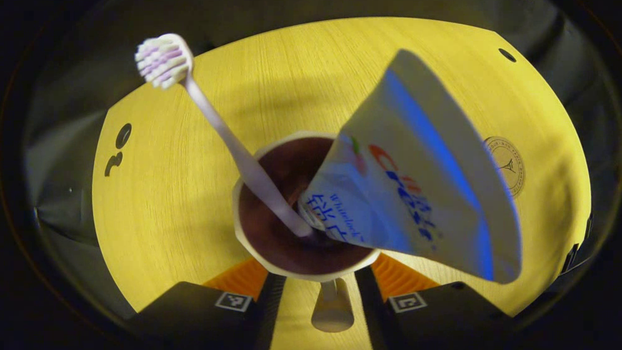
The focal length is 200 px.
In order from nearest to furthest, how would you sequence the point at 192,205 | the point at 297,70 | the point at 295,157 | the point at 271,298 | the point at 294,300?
the point at 271,298
the point at 295,157
the point at 294,300
the point at 192,205
the point at 297,70

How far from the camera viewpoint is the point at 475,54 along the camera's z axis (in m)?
0.200

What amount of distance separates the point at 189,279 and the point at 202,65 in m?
0.337

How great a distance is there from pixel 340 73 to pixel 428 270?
266 mm

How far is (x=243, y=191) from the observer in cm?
8.9

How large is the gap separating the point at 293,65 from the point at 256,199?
0.687 ft

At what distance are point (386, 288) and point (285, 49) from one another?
308 millimetres

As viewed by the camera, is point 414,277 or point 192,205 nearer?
point 414,277

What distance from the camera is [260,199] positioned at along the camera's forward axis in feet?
0.317

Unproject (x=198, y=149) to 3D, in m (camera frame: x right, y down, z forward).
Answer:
(-0.130, -0.031, 0.204)

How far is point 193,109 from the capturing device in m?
0.218

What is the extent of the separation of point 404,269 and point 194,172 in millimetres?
219

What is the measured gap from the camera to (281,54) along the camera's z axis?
22.4cm

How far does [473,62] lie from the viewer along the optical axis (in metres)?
0.196

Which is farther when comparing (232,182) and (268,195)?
(232,182)

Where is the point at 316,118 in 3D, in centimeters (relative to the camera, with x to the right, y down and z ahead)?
(0.6, -6.6, 19.8)

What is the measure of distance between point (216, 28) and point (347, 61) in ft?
0.648

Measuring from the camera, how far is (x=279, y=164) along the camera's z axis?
0.108 m

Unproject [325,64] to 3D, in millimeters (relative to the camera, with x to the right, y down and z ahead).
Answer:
(16, -155, 214)

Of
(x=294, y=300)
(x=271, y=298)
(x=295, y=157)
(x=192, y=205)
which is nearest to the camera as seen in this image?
(x=271, y=298)

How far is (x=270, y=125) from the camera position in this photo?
0.201 m

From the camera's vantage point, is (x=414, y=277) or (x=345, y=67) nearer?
(x=414, y=277)

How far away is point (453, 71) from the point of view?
0.196 meters
